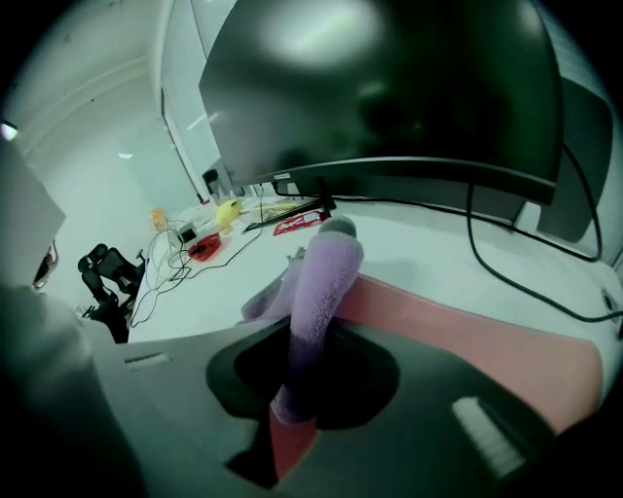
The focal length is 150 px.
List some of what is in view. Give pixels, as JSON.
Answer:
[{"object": "cloth", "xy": [321, 282]}]

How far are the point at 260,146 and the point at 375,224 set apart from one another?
249 millimetres

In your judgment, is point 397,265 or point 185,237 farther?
point 185,237

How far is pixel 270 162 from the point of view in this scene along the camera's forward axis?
0.238 m

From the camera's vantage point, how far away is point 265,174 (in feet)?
0.882

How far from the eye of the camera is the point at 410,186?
242mm

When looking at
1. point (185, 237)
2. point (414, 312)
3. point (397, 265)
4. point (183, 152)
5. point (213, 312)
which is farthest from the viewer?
point (183, 152)

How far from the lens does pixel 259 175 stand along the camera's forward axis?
0.285 m

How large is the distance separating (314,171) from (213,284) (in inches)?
10.22

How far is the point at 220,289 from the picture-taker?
0.751 ft

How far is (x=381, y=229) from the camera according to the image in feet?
0.767

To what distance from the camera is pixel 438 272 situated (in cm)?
14.0

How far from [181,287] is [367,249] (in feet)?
1.261

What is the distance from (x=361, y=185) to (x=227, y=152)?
0.366 m

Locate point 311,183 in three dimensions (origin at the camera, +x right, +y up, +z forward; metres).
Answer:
(0.007, 0.168, 0.380)

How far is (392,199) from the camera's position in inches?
11.42

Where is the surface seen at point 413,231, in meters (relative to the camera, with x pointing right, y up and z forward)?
(0.164, 0.023, 0.206)

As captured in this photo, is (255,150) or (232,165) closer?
(255,150)
